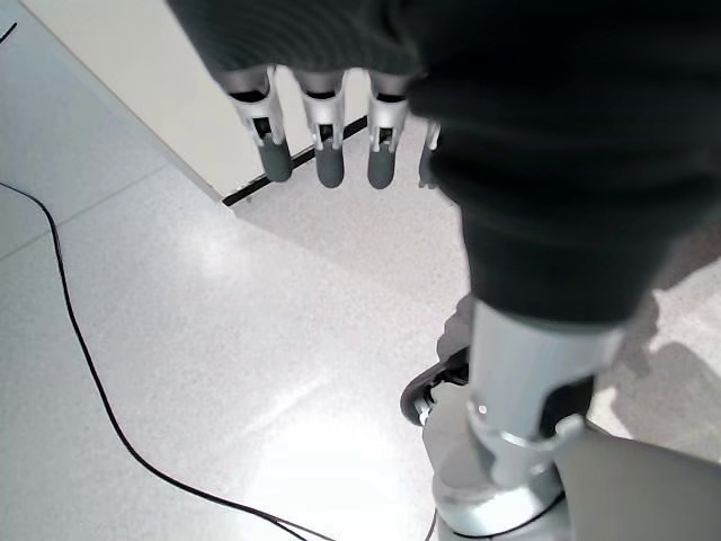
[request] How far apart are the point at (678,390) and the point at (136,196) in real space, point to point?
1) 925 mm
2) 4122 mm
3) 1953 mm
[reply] 1
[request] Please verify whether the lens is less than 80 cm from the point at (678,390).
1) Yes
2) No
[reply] 1
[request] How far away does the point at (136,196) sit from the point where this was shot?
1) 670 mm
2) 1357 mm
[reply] 1
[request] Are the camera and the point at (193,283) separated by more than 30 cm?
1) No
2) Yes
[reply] 2
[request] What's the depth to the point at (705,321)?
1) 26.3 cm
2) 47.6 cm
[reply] 2
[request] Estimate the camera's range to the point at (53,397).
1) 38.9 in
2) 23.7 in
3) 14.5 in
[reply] 2
